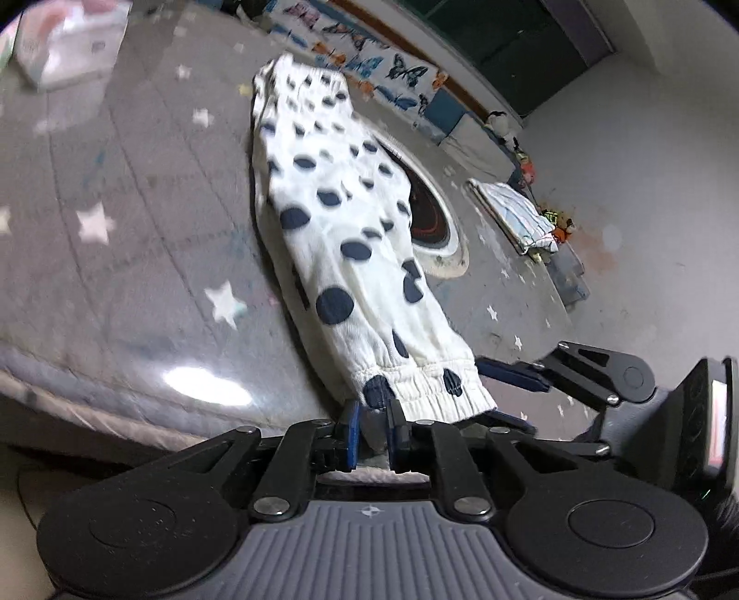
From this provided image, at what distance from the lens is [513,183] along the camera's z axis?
234.3 cm

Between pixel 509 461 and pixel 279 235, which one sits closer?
pixel 509 461

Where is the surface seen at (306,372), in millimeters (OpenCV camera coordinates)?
(-38, 28, 194)

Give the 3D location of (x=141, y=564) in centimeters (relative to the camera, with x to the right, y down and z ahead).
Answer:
(-3.6, 3.7, 3.4)

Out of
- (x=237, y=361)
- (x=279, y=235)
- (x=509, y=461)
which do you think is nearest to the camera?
(x=509, y=461)

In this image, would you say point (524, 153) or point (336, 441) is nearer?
point (336, 441)

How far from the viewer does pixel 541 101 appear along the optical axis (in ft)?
8.283

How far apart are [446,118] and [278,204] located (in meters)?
2.218

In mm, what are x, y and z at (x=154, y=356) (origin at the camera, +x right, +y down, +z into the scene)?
(-102, 15, 138)

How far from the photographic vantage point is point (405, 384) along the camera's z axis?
186 millimetres

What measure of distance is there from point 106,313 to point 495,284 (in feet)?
1.539

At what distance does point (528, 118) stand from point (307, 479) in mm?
3625

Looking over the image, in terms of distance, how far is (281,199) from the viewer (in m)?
0.208

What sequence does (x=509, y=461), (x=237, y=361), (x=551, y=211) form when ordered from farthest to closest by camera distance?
(x=551, y=211), (x=237, y=361), (x=509, y=461)

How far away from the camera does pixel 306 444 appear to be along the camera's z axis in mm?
90

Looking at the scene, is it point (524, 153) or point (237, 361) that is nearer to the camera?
point (237, 361)

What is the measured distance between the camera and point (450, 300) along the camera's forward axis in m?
0.352

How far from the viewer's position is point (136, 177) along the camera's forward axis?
0.550ft

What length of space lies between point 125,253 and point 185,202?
5.9 cm

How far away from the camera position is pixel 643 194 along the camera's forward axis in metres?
1.666

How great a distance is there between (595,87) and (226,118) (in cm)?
341.1

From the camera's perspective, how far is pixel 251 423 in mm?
156

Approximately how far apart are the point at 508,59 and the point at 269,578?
3444mm
